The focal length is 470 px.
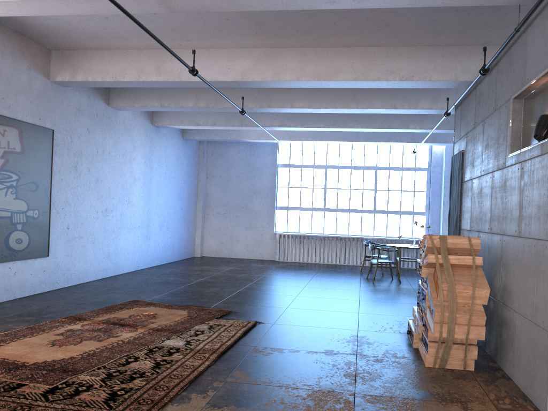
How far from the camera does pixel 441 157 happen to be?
13987 mm

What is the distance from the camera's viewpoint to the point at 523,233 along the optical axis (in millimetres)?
4278

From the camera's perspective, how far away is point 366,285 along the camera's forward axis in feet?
33.1

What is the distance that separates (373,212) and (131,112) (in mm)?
7489

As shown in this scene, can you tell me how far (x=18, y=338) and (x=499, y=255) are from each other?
16.9ft

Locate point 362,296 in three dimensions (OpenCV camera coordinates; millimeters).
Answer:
(1248, 1477, 8710)

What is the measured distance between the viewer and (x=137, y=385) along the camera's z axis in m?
3.83

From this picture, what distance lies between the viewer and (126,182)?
10.4 meters

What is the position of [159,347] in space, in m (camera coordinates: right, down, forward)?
(-1.39, 1.36, 4.90)

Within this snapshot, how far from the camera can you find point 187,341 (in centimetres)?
518

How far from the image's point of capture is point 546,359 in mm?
3626

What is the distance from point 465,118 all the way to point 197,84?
13.7 ft

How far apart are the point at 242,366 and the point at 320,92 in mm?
5923

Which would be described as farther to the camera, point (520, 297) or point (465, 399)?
point (520, 297)

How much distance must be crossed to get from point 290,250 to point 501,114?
9.79 metres

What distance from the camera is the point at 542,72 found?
156 inches

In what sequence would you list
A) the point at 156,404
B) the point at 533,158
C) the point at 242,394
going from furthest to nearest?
the point at 533,158
the point at 242,394
the point at 156,404

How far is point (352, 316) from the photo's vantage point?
690 centimetres

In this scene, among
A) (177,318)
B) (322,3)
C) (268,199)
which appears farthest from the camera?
(268,199)

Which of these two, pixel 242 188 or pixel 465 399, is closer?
pixel 465 399

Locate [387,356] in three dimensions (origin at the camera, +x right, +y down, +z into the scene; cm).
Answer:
(98, 148, 500)

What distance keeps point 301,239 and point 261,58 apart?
7799 mm

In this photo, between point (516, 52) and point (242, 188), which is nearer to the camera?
point (516, 52)
